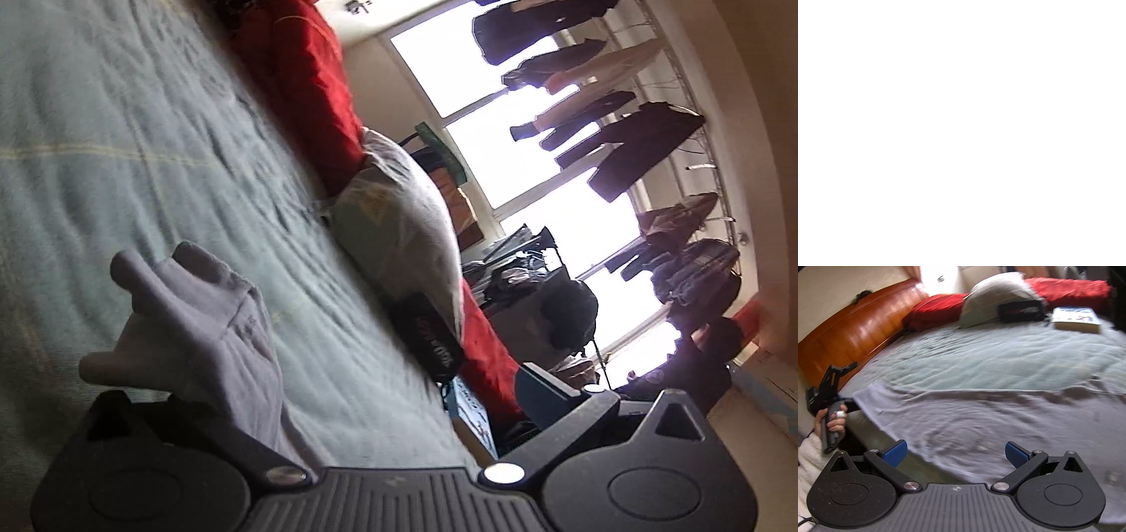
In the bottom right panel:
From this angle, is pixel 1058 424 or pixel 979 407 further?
pixel 979 407

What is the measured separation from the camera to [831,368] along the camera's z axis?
24.8cm

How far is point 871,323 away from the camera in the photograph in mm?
1015

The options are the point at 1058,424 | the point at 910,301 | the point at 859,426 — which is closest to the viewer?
the point at 1058,424

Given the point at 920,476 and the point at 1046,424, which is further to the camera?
the point at 920,476

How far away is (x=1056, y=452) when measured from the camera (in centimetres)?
15.8

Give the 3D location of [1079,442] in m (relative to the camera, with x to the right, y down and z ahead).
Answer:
(0.160, 0.047, 0.149)

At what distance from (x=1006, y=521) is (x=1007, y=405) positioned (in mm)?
220

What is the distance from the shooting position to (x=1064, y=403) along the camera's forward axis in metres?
0.198

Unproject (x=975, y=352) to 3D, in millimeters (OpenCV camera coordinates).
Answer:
(57, -165, 440)

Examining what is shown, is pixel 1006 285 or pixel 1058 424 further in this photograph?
pixel 1006 285

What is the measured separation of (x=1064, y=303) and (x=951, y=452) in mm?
802

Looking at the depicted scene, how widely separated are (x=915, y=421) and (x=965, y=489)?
0.260m

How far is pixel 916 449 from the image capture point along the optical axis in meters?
0.249

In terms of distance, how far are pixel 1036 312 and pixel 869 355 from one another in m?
1.197

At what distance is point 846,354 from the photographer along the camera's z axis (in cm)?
90.7

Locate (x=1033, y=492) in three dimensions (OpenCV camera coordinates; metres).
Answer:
(0.031, 0.035, 0.049)

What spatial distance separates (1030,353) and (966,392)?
0.193m

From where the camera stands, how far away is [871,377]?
26.58 inches

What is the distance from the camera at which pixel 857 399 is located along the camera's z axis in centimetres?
35.9

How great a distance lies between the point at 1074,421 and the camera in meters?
0.170

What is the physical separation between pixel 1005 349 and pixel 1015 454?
34.9cm

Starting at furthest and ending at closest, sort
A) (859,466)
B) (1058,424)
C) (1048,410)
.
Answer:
(1048,410) → (1058,424) → (859,466)
